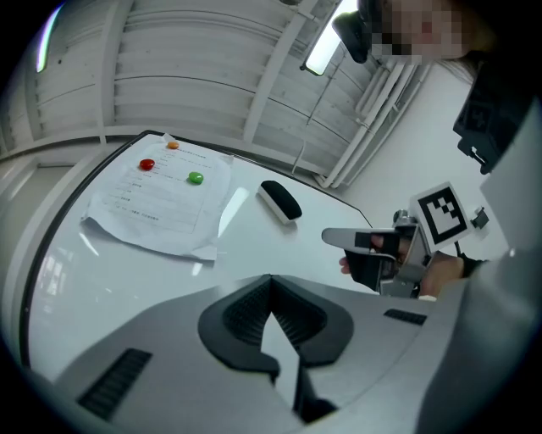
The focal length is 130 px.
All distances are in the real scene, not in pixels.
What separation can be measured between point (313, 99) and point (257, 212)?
1.719m

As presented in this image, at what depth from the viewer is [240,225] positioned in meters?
0.214

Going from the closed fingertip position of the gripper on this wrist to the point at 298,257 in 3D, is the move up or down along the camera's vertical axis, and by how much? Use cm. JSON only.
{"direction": "down", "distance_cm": 2.5}

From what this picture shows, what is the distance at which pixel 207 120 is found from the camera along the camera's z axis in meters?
1.124

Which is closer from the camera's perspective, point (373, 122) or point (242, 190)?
point (242, 190)

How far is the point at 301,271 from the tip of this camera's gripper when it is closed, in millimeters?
118

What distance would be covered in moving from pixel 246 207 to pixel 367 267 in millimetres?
235

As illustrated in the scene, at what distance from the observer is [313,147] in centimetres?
166.8

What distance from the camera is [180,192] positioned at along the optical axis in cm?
19.1

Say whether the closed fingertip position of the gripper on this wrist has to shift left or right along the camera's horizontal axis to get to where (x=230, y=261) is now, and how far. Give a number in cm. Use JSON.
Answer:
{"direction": "left", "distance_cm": 6.2}

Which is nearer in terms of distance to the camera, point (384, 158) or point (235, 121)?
point (235, 121)

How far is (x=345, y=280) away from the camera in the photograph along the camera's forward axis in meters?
0.249

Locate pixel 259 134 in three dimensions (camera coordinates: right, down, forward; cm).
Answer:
(-13.9, -97.7, 139.3)

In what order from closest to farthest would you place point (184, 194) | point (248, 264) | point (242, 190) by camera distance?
point (248, 264), point (184, 194), point (242, 190)

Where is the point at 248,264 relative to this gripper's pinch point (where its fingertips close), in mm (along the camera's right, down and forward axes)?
(-40, 16, 62)

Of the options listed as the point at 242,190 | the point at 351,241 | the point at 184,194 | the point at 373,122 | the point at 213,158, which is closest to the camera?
the point at 351,241

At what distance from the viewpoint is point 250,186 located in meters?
0.308

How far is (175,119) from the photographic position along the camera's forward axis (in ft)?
3.283

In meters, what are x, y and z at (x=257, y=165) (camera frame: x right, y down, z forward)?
(-0.047, -0.167, 0.414)

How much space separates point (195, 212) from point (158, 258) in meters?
0.087

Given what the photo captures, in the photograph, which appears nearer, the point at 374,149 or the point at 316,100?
the point at 316,100

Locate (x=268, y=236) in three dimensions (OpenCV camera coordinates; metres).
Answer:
(-0.005, 0.038, 0.228)

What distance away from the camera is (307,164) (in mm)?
1630

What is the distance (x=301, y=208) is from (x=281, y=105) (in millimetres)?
1464

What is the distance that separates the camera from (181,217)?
0.544 feet

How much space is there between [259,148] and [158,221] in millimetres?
1417

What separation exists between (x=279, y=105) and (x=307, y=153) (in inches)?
30.86
